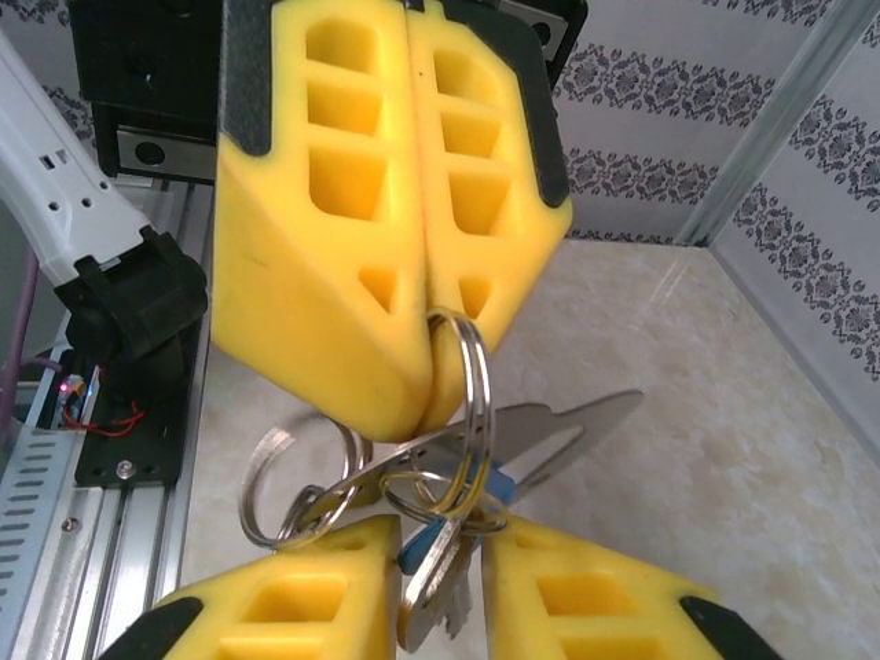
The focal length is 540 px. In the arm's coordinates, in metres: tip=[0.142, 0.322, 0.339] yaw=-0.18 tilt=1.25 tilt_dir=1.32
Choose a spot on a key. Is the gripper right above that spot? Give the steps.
Key: pixel (429, 597)
Spot straight below the gripper: (443, 540)
Error right in the picture ≈ -0.003 m
Error up in the picture ≈ -0.011 m
Picture right, in the arm's axes = (cos(yaw), sin(yaw)) = (cos(-0.18), sin(-0.18)) = (0.984, -0.179)
Picture up, in the arm's axes = (-sin(yaw), cos(yaw)) = (0.179, 0.984)
Move = error right · picture right + error up · picture up = -0.003 · (0.984, -0.179) + (-0.011) · (0.179, 0.984) = (-0.005, -0.010) m
New position = tip + move = (0.142, 0.322) + (-0.005, -0.010) = (0.137, 0.312) m
Length of the move = √((-0.005)² + (-0.010)²) = 0.011 m
Lined up (within 0.02 m)? 0.011 < 0.02, so yes
